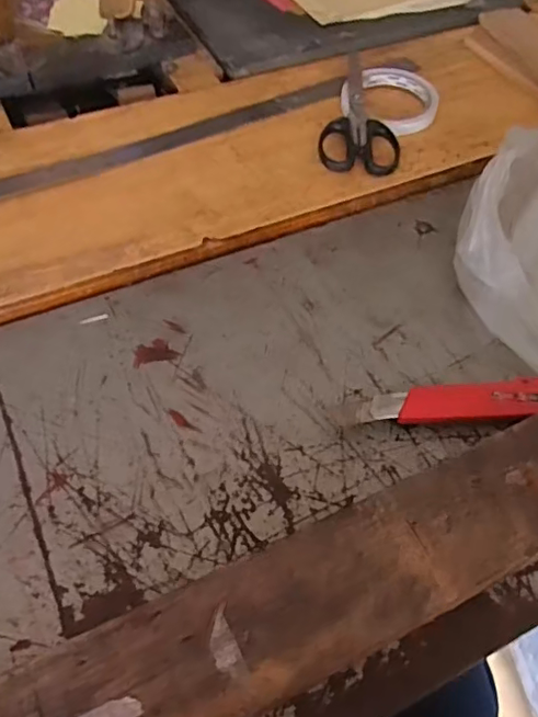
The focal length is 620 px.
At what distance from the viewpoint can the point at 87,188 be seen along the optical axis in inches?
21.76

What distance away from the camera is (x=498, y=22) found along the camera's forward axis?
0.711 meters

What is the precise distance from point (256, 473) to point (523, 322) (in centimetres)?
22.5

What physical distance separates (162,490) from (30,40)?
550 millimetres

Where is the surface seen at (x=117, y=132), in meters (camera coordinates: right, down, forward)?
(-0.143, -0.215, 0.607)

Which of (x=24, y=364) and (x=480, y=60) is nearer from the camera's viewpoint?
(x=24, y=364)

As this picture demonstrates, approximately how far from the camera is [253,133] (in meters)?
0.599

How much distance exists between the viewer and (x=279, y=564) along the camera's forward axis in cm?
31.0

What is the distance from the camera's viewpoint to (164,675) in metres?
0.281

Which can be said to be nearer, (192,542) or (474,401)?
(192,542)

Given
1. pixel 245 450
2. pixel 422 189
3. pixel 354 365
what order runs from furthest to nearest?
pixel 422 189, pixel 354 365, pixel 245 450

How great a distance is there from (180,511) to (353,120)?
403 millimetres

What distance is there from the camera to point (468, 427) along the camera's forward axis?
41.5 centimetres

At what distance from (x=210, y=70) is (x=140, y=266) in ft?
0.954

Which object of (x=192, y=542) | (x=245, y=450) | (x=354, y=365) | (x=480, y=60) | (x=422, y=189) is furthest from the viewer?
(x=480, y=60)

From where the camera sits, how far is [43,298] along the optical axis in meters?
0.481

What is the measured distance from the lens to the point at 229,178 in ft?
1.841

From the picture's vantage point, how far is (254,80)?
2.164ft

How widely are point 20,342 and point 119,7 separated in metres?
0.394

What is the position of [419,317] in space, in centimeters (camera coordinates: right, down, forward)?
(11.7, -3.2, 47.6)

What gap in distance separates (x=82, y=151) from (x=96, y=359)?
9.56 inches

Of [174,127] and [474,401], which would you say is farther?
[174,127]

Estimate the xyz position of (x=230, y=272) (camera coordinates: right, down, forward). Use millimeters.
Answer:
(-31, -70, 509)
